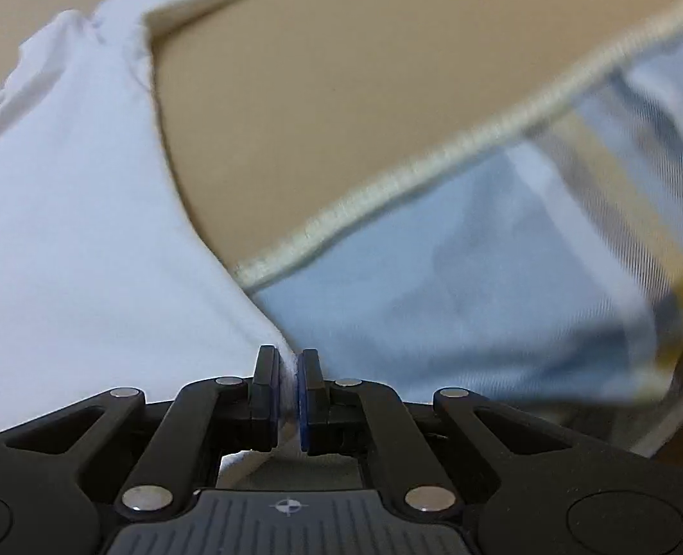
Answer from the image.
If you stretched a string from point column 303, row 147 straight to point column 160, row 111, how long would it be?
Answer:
12.9 centimeters
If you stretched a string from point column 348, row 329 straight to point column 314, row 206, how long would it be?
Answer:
6.9 centimeters
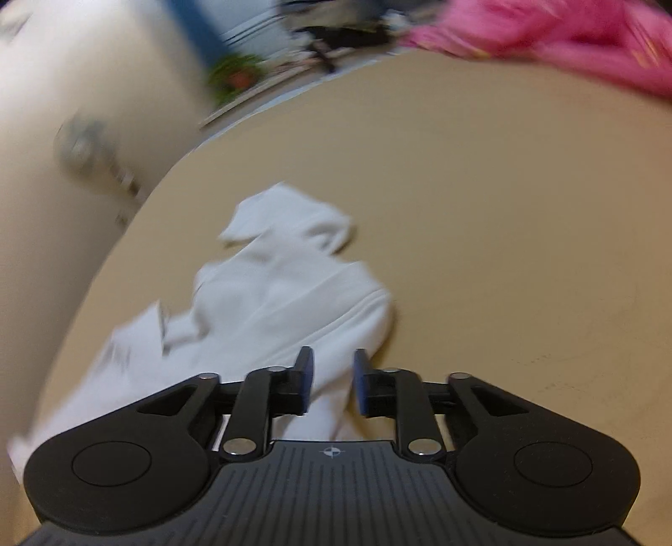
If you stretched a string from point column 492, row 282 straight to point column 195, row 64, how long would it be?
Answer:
238.6 centimeters
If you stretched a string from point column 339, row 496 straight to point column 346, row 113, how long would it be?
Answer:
76.5 centimeters
